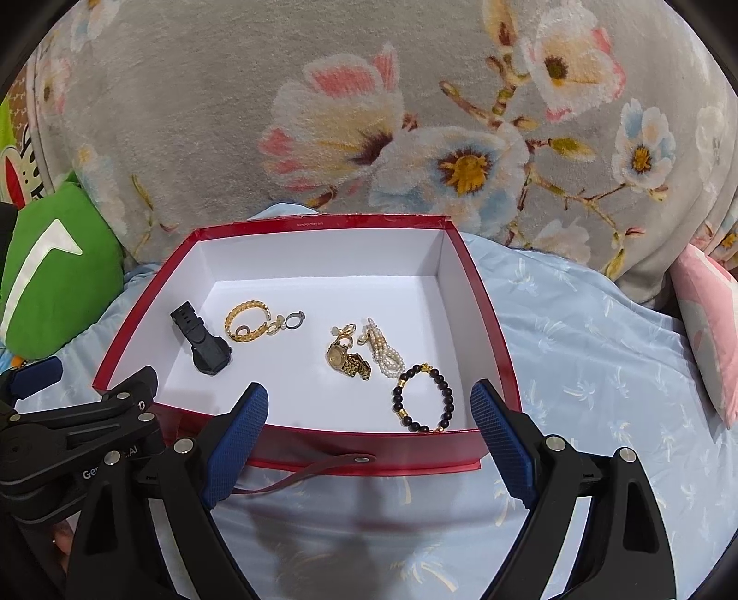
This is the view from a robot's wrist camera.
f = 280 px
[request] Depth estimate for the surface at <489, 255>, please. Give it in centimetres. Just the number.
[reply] 36.7
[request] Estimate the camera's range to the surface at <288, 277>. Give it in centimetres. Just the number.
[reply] 36.9
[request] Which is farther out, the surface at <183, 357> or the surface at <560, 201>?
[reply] surface at <560, 201>
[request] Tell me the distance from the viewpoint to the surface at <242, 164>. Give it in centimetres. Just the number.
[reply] 31.2
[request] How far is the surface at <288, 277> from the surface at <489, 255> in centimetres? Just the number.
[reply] 27.4
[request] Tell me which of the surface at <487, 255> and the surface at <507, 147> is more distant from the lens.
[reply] surface at <487, 255>
